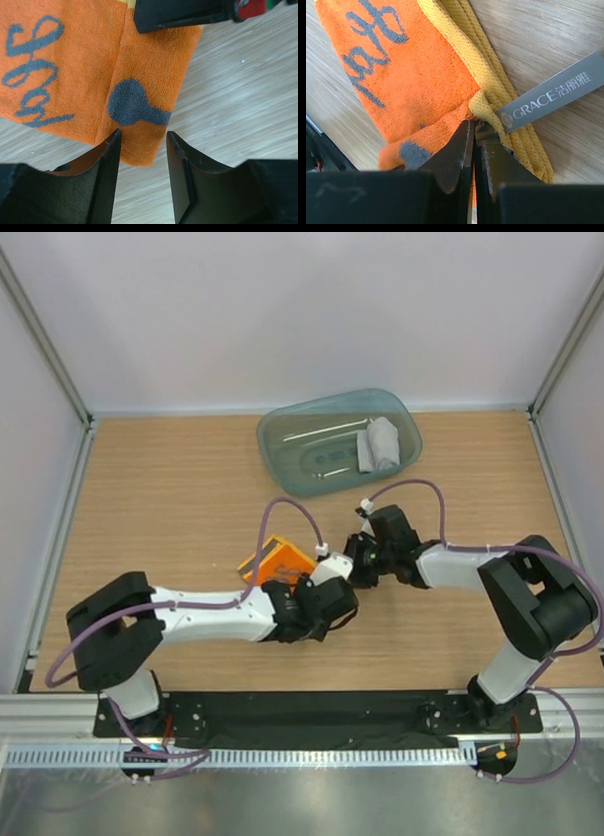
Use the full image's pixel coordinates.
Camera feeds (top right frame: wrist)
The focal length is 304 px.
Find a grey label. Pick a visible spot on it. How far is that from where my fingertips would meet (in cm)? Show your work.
Where the fingertips would meet: pixel (474, 128), depth: about 14.9 cm
Grey label: pixel (556, 92), depth: about 11.5 cm
Forward = object depth - fingertip depth = 11.5 - 14.9 = -3.4 cm
Right of the fingertips: about 3.2 cm
Down from the fingertips: about -1.8 cm
Distance = sqrt(forward^2 + right^2 + down^2) = sqrt((-3.4)^2 + 3.2^2 + (-1.8)^2) = 5.0 cm
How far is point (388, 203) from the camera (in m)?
0.03
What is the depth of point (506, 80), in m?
0.14
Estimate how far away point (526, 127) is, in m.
0.14
